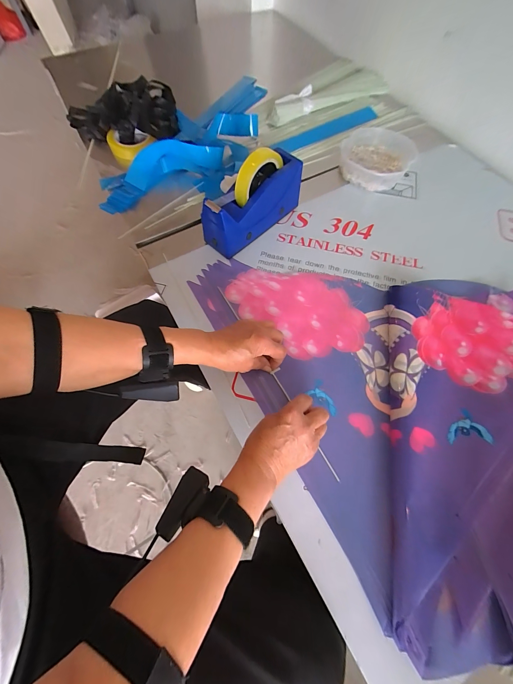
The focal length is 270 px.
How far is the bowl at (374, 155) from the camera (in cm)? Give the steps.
Edges: (339, 157), (417, 157)
True size ≈ 17.4 cm
Size in the image = 417 − 339 = 78 px
Distance from the camera = focal length × true size / size in the image = 270 × 17.4 / 78 = 60.2 cm
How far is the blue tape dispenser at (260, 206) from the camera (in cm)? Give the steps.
Edges: (204, 240), (302, 164)
True size ≈ 22.6 cm
Size in the image = √((302 − 204)² + (240 − 164)²) = 124 px
Distance from the camera = focal length × true size / size in the image = 270 × 22.6 / 124 = 49.2 cm
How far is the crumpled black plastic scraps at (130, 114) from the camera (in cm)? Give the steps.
Edges: (66, 118), (175, 101)
True size ≈ 26.6 cm
Size in the image = √((175 − 66)² + (118 − 101)²) = 110 px
Distance from the camera = focal length × true size / size in the image = 270 × 26.6 / 110 = 65.3 cm
